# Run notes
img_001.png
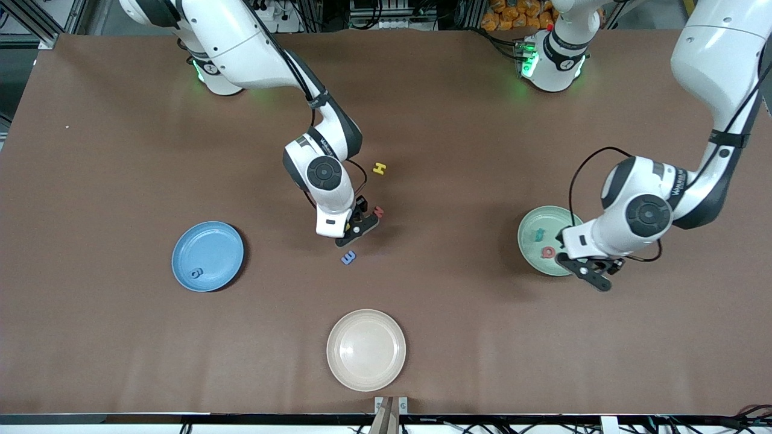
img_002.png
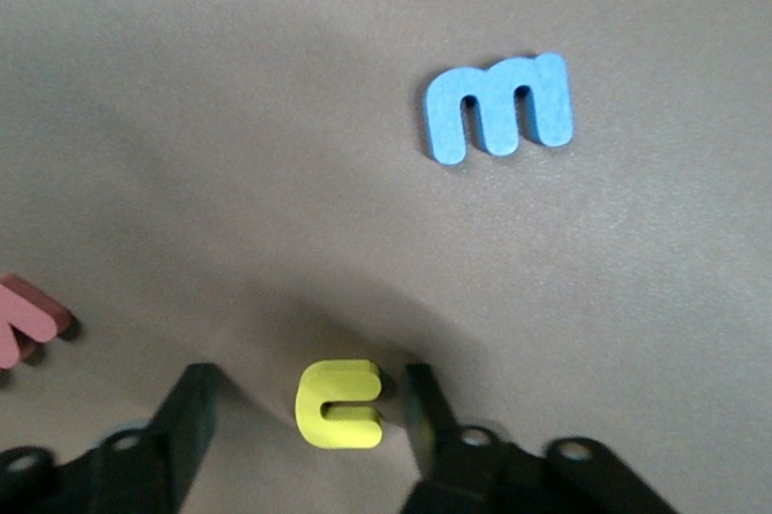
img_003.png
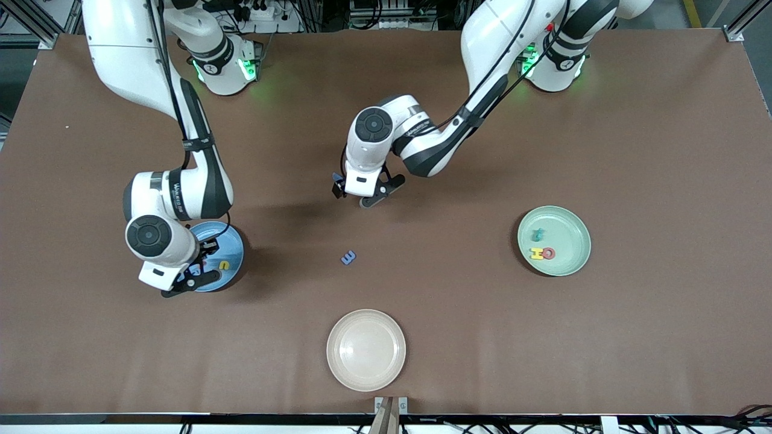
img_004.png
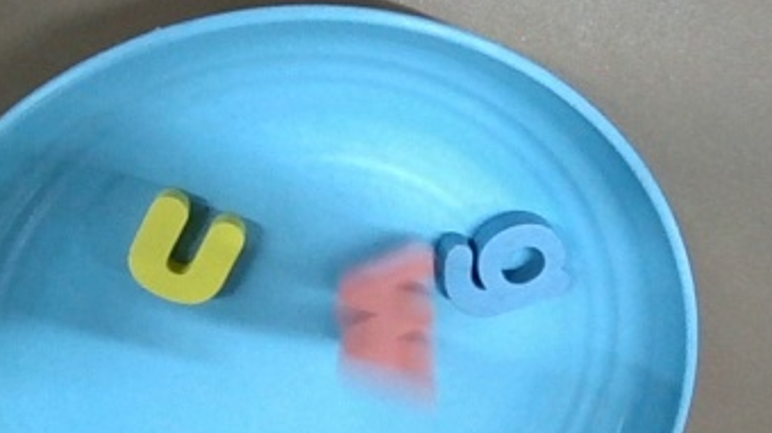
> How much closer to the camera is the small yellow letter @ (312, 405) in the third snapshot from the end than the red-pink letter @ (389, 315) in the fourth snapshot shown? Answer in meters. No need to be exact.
0.08
